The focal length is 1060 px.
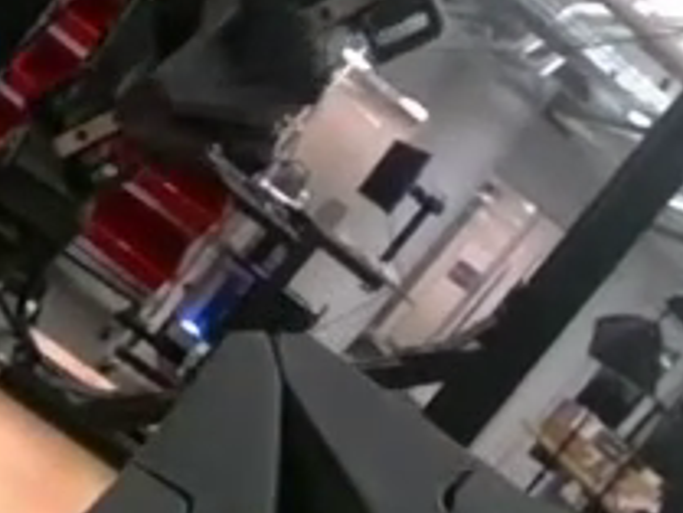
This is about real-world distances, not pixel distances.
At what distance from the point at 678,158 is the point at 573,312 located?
0.140 m

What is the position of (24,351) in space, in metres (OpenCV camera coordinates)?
(-0.245, 0.073, 0.793)

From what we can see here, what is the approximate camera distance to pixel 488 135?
5113 millimetres

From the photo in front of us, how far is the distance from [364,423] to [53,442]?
28.48 inches

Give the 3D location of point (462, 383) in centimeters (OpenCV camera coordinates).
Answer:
(8.9, 9.8, 85.0)

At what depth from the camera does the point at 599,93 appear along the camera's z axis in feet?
17.053

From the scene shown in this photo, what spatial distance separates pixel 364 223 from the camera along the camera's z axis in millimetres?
4768

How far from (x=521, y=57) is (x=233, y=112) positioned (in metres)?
4.906

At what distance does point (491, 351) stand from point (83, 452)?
0.324 metres

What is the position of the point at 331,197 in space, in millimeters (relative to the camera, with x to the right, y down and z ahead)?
(-60, -265, 4751)

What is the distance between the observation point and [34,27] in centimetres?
470.0

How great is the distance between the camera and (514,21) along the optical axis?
517.9 centimetres

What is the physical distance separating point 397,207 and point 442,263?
0.407 metres

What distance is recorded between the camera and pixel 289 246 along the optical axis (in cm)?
463.5

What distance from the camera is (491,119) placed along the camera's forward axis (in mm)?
5120

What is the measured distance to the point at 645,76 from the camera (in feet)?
17.159

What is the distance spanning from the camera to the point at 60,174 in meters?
0.720
